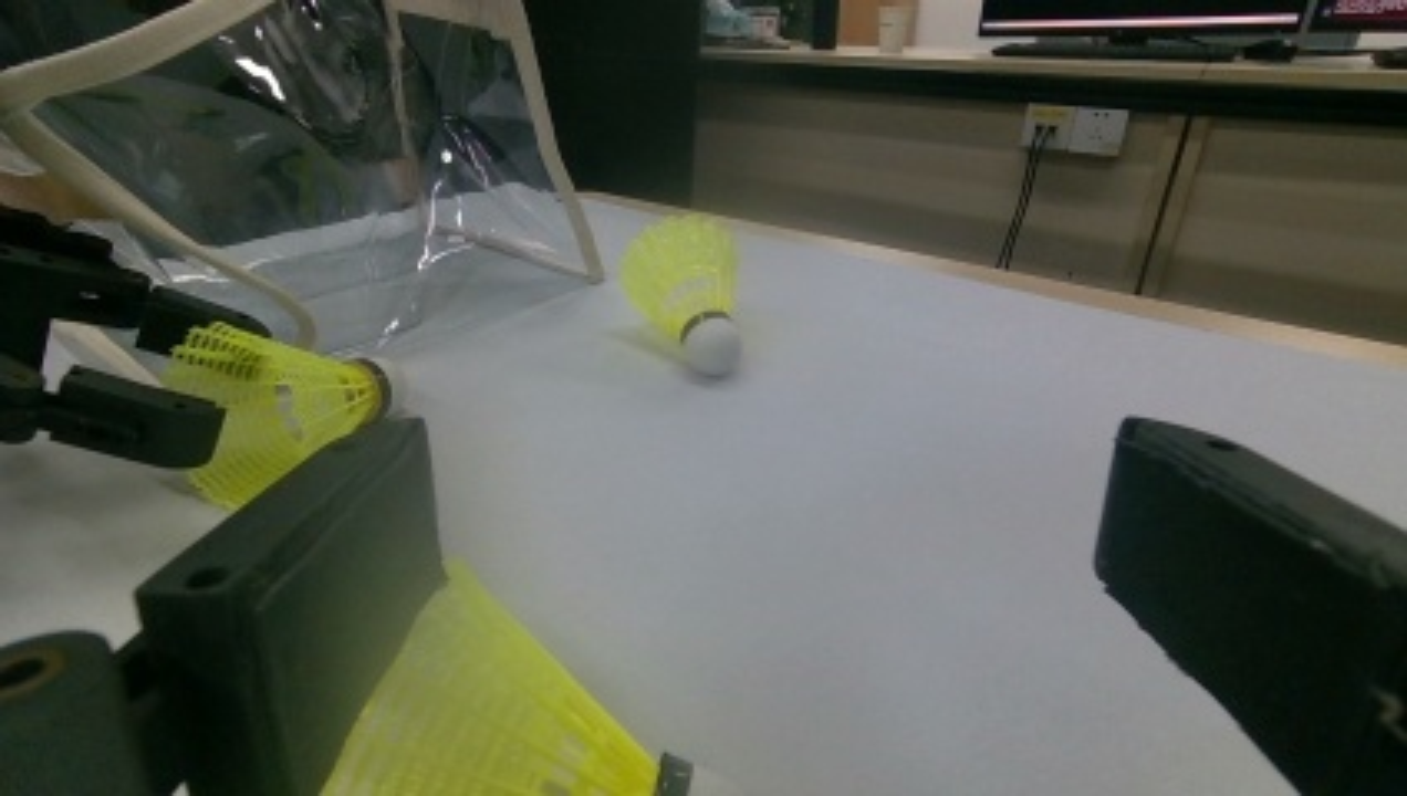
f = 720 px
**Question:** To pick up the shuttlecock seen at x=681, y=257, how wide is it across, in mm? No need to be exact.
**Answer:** 51

